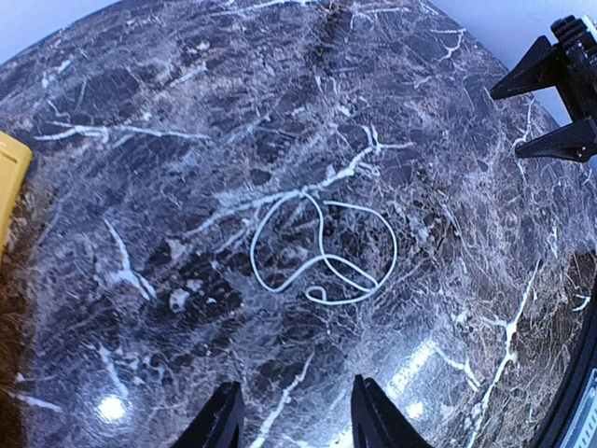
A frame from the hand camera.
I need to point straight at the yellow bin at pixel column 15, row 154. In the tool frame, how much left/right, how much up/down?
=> Left by 213 mm, then up by 64 mm
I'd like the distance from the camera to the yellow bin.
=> About 176 mm
